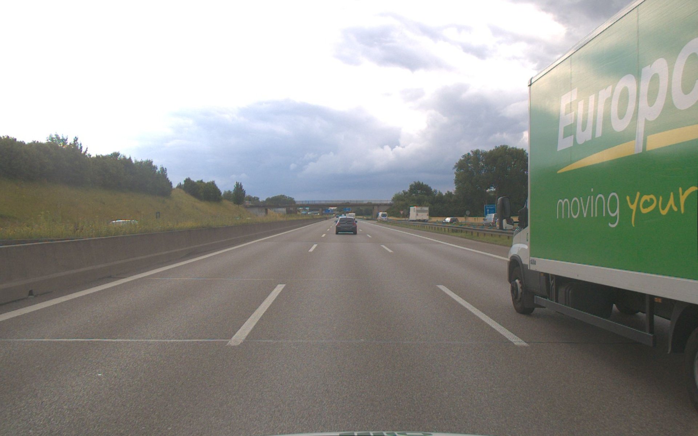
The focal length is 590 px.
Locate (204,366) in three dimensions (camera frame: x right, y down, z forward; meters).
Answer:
(-1.52, 1.47, 5.95)

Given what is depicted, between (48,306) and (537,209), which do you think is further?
(48,306)

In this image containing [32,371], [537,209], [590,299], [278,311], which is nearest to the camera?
[32,371]

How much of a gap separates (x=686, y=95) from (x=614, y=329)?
2.38m

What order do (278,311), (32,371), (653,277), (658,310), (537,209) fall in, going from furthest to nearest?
(278,311) > (537,209) > (658,310) > (32,371) > (653,277)

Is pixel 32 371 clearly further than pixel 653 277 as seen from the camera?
Yes

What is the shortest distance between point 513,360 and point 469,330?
1563 mm

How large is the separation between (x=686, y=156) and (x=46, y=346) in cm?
682

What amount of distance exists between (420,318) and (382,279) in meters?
5.08

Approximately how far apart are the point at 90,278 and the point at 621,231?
36.9 ft

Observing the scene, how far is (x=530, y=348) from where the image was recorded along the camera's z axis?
684 cm

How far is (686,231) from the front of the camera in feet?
14.9

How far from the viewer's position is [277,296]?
11.0m

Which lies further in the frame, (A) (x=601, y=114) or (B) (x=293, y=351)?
(B) (x=293, y=351)

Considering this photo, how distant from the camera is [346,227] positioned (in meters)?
46.9

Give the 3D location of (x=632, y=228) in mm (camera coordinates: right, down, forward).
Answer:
(2525, 121, 5345)

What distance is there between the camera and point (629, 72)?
5.44 metres

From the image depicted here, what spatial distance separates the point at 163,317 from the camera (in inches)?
344

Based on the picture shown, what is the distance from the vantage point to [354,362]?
6066 millimetres

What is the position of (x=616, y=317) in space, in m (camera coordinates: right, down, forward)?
(2.80, 1.05, 6.28)

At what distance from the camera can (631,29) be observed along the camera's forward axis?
5.40m

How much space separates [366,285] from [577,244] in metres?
6.67

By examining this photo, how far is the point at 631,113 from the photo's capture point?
538 cm
